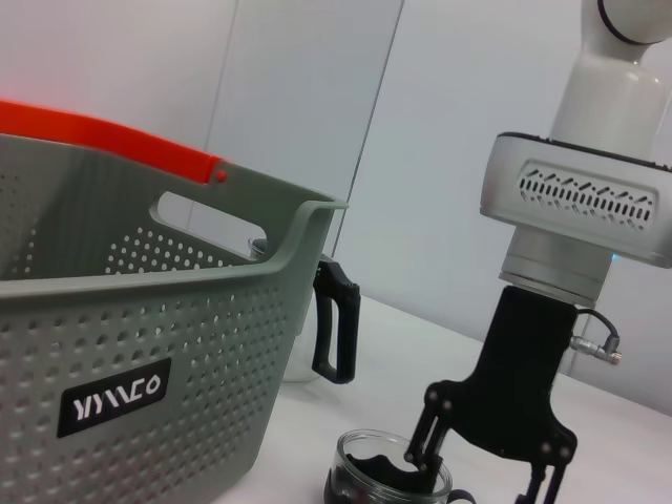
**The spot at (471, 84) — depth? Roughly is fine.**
91 centimeters

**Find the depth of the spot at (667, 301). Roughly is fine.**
85 centimeters

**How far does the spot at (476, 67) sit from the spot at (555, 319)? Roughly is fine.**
63 centimeters

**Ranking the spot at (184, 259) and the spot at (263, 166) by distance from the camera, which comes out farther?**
the spot at (263, 166)

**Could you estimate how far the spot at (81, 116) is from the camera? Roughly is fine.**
50 centimeters

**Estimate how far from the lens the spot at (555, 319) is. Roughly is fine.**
36 centimeters

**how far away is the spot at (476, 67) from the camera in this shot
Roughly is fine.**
91 centimeters

